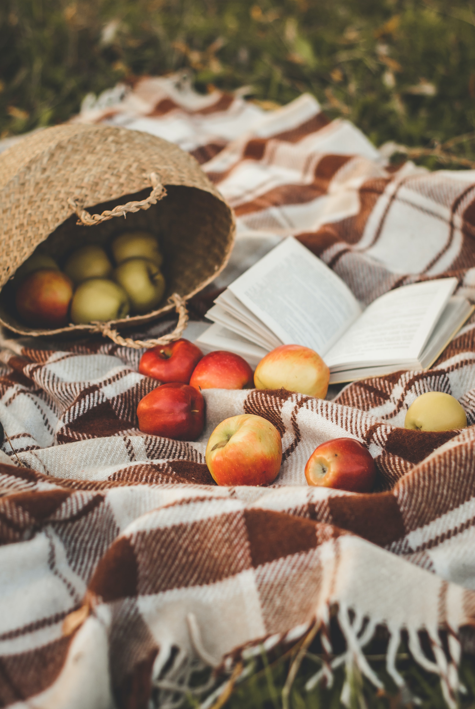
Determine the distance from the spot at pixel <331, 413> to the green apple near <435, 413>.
The spot at pixel <331, 413> and the green apple near <435, 413> sit about 10.5 centimetres from each other.
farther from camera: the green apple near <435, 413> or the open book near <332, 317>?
Comparing the green apple near <435, 413> with the open book near <332, 317>, the object at greater depth is the open book.
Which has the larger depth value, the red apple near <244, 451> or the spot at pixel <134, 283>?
Between the spot at pixel <134, 283> and the red apple near <244, 451>, the one that lies farther from the camera is the spot at pixel <134, 283>.
